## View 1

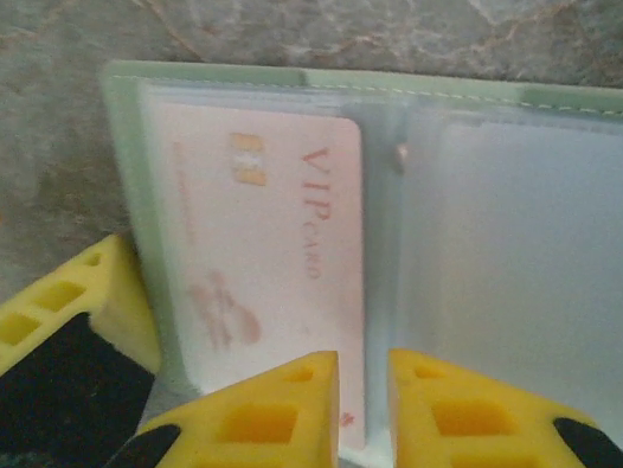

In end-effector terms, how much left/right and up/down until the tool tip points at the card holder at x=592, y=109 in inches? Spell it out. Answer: right by two inches, up by two inches
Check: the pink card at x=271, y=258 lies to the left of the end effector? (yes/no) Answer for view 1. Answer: yes
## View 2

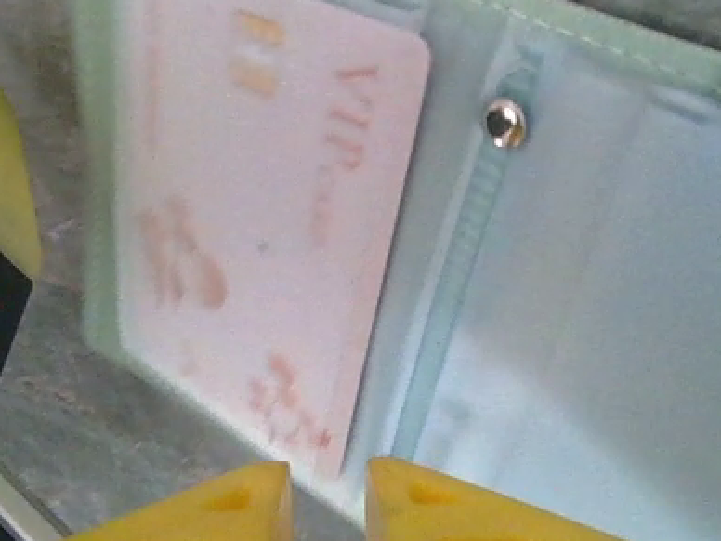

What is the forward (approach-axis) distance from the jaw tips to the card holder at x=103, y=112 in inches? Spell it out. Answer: three inches
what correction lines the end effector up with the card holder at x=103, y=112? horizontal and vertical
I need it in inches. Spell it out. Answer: left by two inches, up by one inch
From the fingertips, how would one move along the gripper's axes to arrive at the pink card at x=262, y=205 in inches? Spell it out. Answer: left by zero inches, up by one inch, forward by two inches
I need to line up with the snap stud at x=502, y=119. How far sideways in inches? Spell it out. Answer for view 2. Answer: right by one inch
